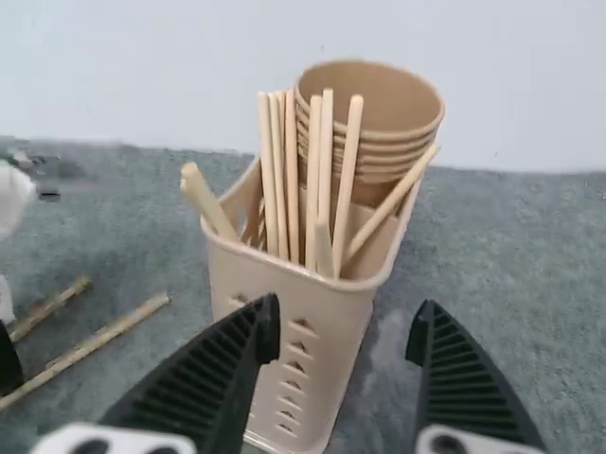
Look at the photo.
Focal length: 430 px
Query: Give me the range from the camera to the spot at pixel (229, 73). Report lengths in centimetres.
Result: 42.9 cm.
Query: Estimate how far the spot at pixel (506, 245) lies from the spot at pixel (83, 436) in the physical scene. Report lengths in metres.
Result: 0.419 m.
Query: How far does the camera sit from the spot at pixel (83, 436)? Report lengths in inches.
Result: 2.8 in.
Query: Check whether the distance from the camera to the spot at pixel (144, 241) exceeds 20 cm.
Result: Yes.
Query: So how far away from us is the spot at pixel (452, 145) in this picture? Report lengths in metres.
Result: 0.503 m.
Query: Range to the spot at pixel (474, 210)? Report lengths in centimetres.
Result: 46.0 cm.
